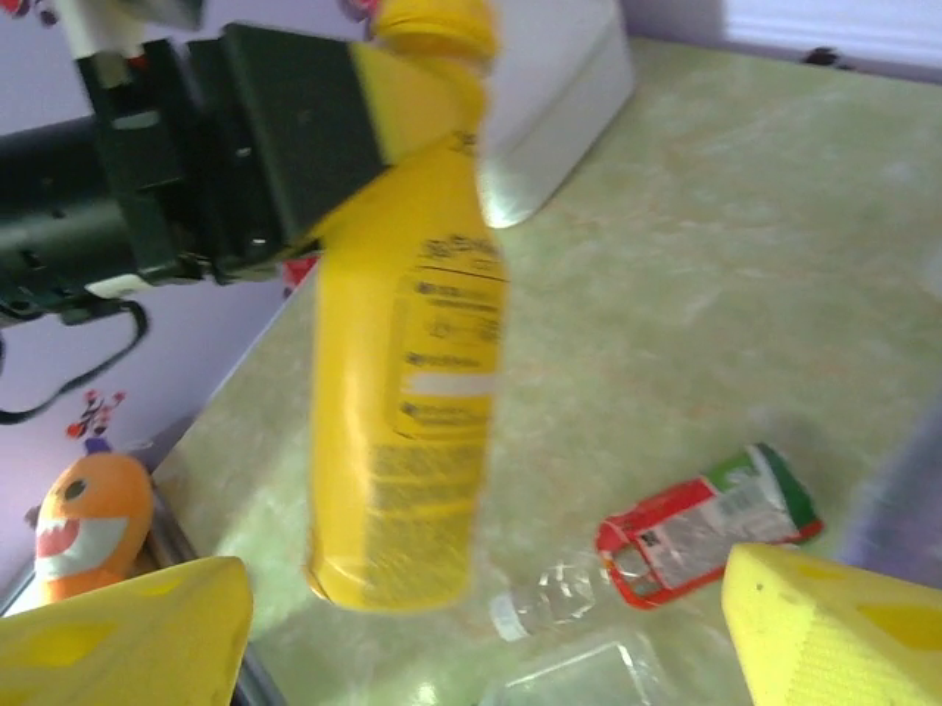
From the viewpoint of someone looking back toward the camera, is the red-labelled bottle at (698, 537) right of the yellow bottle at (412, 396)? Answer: No.
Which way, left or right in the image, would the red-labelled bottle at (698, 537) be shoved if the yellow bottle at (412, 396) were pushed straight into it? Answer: Right.
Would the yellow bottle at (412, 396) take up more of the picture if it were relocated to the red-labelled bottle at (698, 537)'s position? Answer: No.
